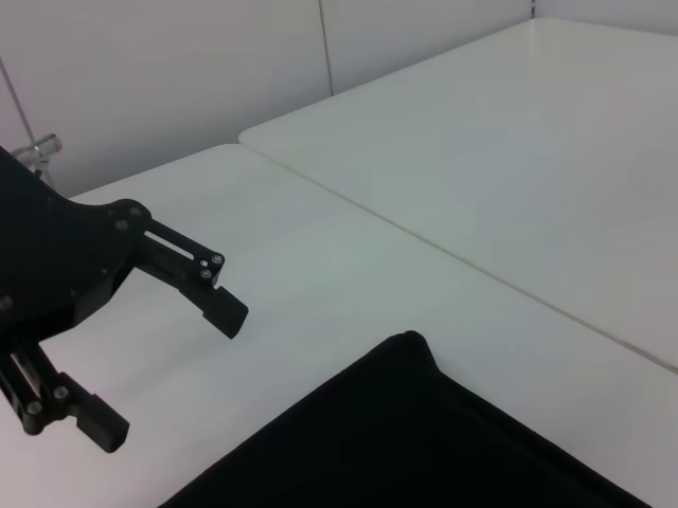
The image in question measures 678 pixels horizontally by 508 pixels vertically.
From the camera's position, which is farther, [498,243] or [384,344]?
[498,243]

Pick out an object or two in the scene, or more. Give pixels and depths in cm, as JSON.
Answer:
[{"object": "white table", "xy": [445, 213], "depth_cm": 58.6}]

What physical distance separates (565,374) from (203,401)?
0.231m

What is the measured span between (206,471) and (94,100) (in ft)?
1.726

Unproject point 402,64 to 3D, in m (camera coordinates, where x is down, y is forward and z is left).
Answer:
(-0.285, 0.958, -0.084)

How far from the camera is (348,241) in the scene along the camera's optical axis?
1.858ft

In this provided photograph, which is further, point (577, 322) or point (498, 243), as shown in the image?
point (498, 243)

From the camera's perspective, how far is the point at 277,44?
83.8cm

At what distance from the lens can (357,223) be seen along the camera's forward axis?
0.591 metres

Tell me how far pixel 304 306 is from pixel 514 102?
443 millimetres

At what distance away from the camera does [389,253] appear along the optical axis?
1.777 feet

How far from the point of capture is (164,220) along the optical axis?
0.643 m

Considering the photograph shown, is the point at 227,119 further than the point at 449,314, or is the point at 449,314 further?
the point at 227,119

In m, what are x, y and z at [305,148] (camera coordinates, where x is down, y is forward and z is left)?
(-0.125, 0.750, 0.046)

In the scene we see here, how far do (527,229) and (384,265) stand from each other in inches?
5.02

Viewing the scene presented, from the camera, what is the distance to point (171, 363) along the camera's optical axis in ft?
1.501

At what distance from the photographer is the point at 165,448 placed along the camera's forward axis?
0.393 m

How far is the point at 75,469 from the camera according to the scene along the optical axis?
389 mm
